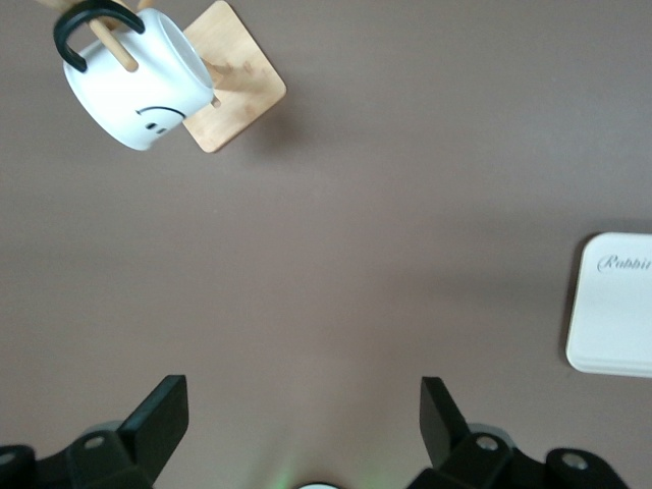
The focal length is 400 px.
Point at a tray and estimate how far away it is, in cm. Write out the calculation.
Pixel: (616, 318)
Endpoints: (608, 232), (608, 374)
Size in pixels = 374 - 232 = 142 px
Real size ≈ 22.5 cm
Distance from the camera = focal length · real size / size in pixels = 400 · 22.5 / 142 = 63.4 cm
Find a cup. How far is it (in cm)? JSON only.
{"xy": [131, 85], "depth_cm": 30.0}
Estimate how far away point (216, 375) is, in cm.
69.3
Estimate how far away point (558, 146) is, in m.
0.563
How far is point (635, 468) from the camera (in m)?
0.646
